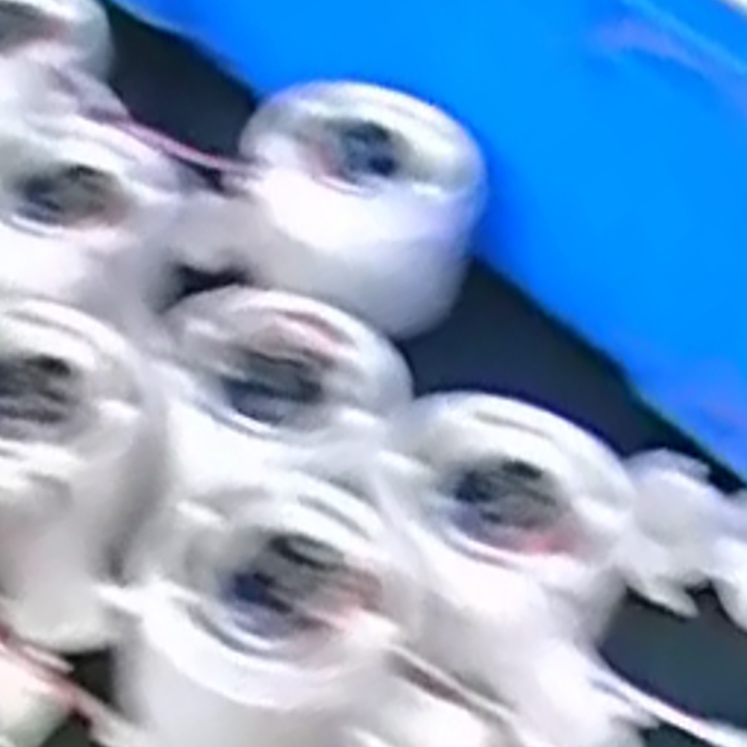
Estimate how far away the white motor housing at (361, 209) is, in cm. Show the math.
Edge pixels: (391, 87), (392, 338)
Real span ≈ 7.2 cm
Span in the image = √((392 − 391)² + (338 − 87)²) = 251 px
Focal length ≈ 1880 px
Depth = focal length × real span ÷ span in the image = 1880 × 7.2 ÷ 251 = 53.9 cm
